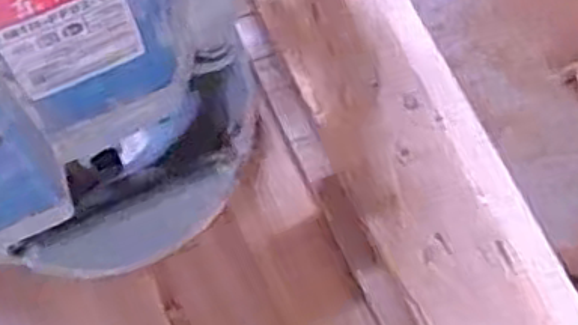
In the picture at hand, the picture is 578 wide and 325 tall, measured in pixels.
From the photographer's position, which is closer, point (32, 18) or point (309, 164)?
point (32, 18)

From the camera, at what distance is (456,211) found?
416mm

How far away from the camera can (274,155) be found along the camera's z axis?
0.445 m

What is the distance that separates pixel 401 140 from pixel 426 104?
0.072ft

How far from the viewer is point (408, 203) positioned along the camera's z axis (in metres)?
0.417

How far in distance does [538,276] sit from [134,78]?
0.196 meters

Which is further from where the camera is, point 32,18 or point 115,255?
point 115,255

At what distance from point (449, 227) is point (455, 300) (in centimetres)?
3.3

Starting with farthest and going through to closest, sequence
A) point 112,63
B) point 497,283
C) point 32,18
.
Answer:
point 497,283, point 112,63, point 32,18

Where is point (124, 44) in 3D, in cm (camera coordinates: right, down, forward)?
(-5.5, -3.9, 31.6)

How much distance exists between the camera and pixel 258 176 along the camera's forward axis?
0.442 meters

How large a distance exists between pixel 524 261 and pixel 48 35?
0.229 m

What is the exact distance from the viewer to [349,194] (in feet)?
1.393

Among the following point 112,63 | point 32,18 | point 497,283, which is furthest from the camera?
point 497,283

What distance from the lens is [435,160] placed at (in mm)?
427

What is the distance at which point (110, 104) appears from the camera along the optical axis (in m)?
0.347

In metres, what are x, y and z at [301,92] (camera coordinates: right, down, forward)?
(0.006, -0.033, 0.442)

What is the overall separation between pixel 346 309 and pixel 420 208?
5.6 cm

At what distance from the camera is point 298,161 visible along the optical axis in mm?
444

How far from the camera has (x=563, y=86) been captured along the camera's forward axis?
0.954 meters

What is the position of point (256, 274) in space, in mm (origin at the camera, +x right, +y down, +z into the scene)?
(-15, 51, 428)

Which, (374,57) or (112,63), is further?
(374,57)
